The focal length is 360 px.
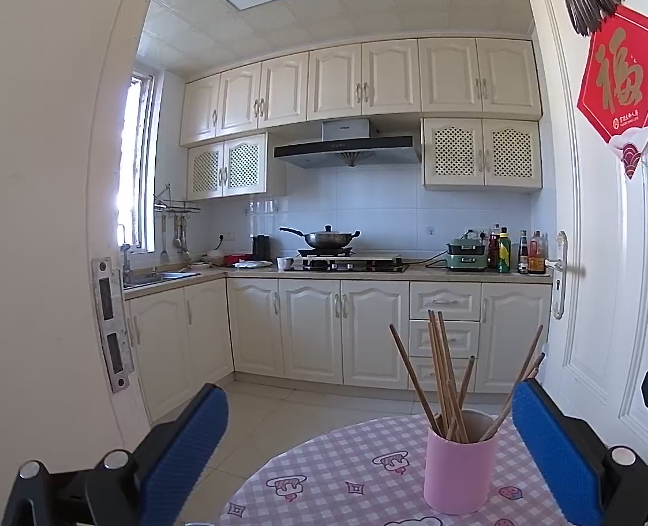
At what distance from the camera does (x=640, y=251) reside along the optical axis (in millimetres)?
465

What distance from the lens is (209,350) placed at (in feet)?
6.934

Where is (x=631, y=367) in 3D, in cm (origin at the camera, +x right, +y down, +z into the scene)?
(58.1, 19.6, 46.9)

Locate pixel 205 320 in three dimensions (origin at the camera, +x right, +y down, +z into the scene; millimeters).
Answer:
(-733, 339, 2079)

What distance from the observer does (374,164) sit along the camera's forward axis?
240.1 centimetres

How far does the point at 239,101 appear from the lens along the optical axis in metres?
2.350

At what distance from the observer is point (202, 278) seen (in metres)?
2.067

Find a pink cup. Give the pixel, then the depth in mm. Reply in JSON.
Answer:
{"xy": [459, 472], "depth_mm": 306}

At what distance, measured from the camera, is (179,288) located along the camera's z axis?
187.9cm

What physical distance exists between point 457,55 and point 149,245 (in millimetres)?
2402

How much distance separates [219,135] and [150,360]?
1.625 meters

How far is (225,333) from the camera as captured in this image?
2.288m

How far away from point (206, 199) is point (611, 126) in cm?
264.3

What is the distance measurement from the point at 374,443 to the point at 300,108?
7.094 ft

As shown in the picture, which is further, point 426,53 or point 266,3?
point 426,53

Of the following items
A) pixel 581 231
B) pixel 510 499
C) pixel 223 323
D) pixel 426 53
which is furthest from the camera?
pixel 223 323

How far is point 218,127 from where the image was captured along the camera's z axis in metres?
2.429

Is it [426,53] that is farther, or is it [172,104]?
[172,104]
